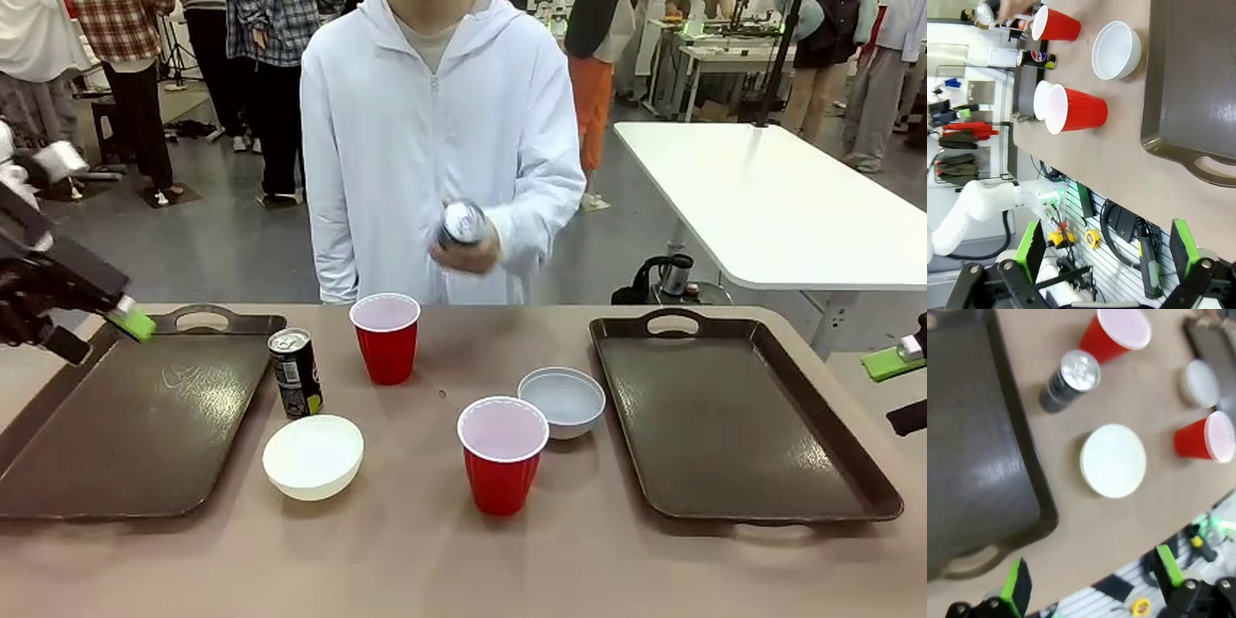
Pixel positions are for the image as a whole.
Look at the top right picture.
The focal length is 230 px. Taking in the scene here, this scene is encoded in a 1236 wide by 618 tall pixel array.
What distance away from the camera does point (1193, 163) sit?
0.294 metres

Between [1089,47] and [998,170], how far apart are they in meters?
3.663

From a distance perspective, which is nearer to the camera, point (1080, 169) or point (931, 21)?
point (1080, 169)

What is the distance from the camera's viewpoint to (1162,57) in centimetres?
34.4

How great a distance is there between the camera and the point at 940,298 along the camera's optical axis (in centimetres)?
295.1

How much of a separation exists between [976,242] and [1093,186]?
13.999 feet

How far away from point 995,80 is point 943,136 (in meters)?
1.221

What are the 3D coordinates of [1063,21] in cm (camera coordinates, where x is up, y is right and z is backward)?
(34.1, -5.1, -53.4)

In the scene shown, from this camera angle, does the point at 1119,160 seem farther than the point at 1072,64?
No

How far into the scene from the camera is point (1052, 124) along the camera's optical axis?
0.474 meters

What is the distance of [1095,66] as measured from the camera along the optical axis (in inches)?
17.14

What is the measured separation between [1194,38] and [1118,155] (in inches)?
10.40

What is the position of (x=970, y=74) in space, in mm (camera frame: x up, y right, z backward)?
(1291, -1805, -3350)

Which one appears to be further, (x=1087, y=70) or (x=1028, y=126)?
(x=1028, y=126)

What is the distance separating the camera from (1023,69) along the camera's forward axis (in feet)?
3.211

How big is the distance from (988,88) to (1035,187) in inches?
124.25

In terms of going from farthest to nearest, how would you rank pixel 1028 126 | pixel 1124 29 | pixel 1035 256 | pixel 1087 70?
pixel 1028 126, pixel 1087 70, pixel 1124 29, pixel 1035 256

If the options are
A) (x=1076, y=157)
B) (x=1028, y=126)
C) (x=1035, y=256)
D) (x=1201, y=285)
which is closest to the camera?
(x=1201, y=285)

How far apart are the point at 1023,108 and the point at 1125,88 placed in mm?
623

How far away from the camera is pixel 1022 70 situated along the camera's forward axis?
981 millimetres

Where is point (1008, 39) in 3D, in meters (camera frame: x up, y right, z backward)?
(1.833, -1.182, -3.298)

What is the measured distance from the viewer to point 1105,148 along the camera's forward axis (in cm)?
49.8

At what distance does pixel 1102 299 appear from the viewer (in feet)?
2.511
